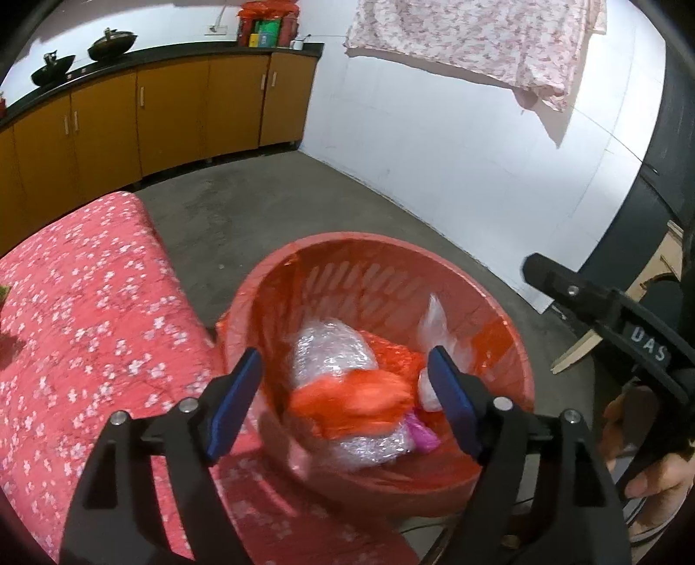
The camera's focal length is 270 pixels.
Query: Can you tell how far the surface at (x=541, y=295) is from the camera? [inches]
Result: 41.4 inches.
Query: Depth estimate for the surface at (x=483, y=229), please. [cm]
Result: 117.1 centimetres.
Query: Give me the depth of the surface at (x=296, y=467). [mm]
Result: 114 millimetres.
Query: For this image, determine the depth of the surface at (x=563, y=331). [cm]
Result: 102.0 centimetres.
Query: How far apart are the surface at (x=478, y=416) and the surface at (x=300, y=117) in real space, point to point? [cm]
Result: 200.0 centimetres.
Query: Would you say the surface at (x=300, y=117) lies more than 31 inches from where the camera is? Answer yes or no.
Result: Yes.
